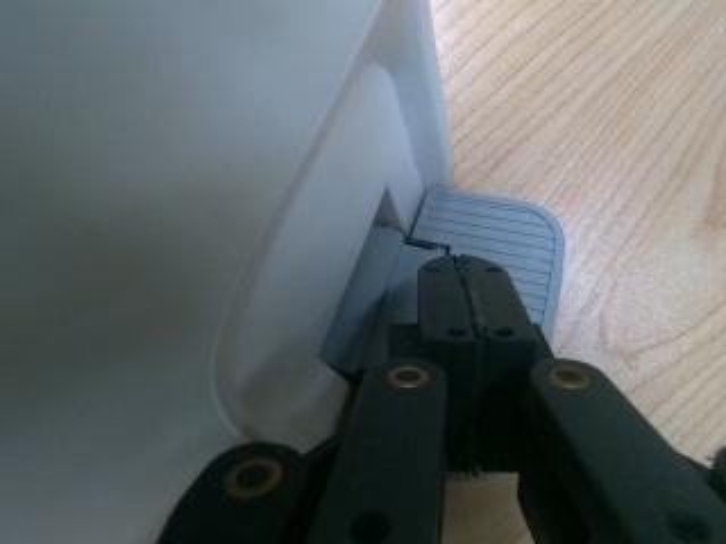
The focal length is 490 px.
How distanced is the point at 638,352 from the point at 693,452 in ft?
0.08

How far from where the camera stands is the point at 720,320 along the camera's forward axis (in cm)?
10.6

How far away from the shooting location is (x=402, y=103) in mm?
103

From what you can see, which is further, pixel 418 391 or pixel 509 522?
pixel 509 522

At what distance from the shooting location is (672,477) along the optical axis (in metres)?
0.05

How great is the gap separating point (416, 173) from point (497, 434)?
0.233ft

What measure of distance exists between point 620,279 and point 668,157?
0.04m

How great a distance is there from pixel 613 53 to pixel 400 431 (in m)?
0.14

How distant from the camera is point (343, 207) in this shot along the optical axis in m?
0.09

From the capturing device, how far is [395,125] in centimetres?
10.4

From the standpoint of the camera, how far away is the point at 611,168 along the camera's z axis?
12.9 centimetres

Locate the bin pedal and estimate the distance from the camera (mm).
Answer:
(491, 243), 123 mm

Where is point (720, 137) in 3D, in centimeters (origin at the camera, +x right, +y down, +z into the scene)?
(9.7, -3.7, 12.5)

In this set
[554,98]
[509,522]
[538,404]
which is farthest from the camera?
[554,98]

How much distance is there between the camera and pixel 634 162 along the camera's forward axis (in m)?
0.13

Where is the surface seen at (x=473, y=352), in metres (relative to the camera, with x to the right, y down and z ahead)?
(0.017, 0.012, 0.075)

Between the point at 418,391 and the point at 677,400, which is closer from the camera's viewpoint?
the point at 418,391

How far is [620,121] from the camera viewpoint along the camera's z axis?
134 millimetres
